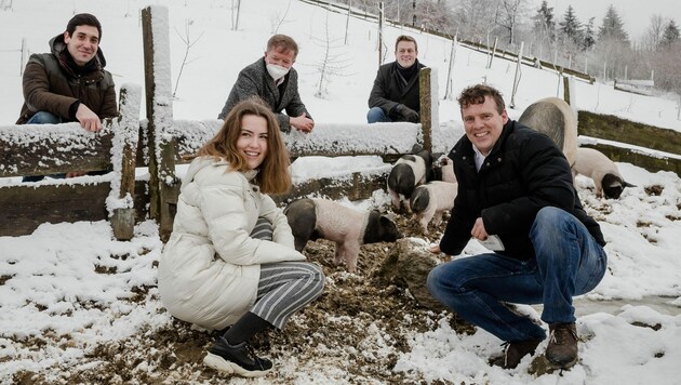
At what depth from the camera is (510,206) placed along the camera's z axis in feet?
9.14

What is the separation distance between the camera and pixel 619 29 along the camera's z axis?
198 ft

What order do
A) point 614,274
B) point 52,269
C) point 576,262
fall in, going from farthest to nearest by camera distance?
point 614,274 → point 52,269 → point 576,262

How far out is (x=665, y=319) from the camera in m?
2.93

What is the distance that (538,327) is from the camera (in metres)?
2.93

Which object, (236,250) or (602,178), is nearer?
(236,250)

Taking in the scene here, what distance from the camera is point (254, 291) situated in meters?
2.76

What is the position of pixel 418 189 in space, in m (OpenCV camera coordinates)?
(0.78, -0.03, 5.28)

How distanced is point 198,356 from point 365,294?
1346mm

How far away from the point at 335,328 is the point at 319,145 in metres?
2.31

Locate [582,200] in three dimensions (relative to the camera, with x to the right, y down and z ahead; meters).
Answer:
(2.95, 0.10, 6.49)

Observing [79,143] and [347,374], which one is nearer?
[347,374]

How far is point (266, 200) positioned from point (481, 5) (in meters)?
43.5

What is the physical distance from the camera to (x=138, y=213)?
420 cm

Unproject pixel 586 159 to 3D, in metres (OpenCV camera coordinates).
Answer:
(3.13, -0.42, 6.75)

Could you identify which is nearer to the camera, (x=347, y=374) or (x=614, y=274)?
(x=347, y=374)

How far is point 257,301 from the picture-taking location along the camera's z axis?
2.79 metres

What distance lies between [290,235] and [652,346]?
2039 millimetres

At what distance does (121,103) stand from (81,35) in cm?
59

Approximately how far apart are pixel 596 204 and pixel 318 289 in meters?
4.72

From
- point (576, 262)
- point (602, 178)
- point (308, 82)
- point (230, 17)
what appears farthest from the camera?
point (230, 17)

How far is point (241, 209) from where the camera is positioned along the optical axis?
2746mm

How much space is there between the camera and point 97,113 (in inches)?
169
